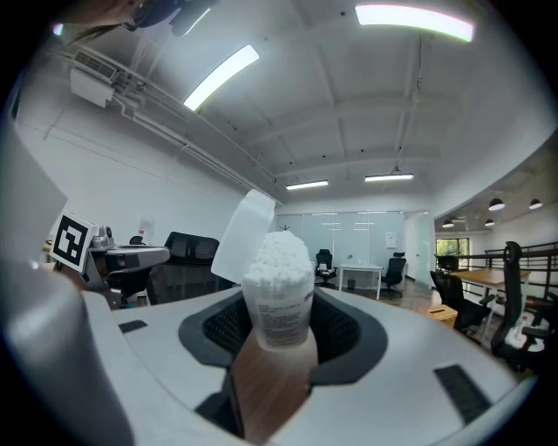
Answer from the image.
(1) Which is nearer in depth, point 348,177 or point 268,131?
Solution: Closer: point 268,131
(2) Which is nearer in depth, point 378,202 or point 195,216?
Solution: Closer: point 195,216
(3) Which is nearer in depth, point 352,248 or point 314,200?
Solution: Closer: point 352,248
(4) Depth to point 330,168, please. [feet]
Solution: Point 330,168 sits about 12.2 ft away.
